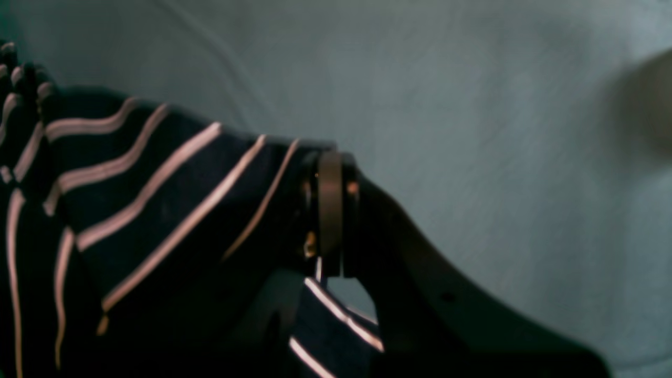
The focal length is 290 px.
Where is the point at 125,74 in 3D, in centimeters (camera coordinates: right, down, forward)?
(-13.4, -7.3, 18.1)

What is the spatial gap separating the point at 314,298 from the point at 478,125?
0.147 meters

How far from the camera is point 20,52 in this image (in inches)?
7.14

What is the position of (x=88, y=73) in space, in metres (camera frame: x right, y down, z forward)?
(-0.157, -0.073, 0.180)

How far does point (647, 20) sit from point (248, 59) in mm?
263

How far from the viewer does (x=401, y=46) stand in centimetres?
18.5

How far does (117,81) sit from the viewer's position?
0.592ft

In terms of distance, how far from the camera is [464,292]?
58 millimetres

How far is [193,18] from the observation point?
0.606 ft

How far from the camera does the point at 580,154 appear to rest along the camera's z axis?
181 millimetres

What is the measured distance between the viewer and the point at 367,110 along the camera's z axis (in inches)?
7.17

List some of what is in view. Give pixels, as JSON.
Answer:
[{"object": "striped t-shirt", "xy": [158, 211]}]

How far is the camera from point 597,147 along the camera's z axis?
18.1 centimetres

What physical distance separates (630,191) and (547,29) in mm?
116

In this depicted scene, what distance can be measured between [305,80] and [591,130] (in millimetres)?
185
